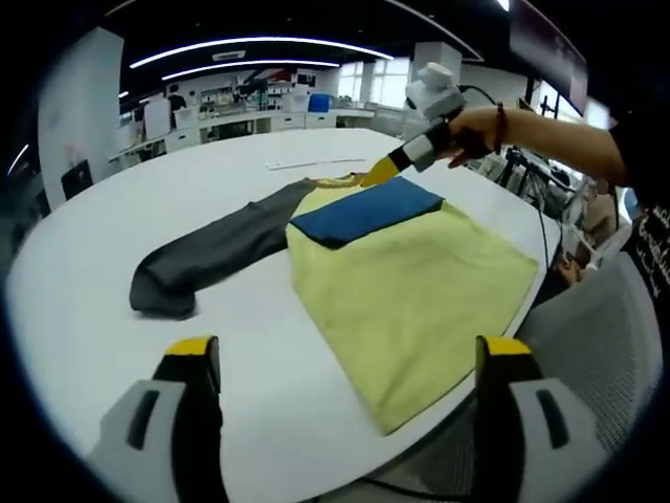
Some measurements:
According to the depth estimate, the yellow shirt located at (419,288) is 24.2 cm from the camera.
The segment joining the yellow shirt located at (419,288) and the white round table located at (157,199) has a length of 57.3 cm.
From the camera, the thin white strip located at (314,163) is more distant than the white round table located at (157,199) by 19.6 cm.
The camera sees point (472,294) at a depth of 23.6 cm.
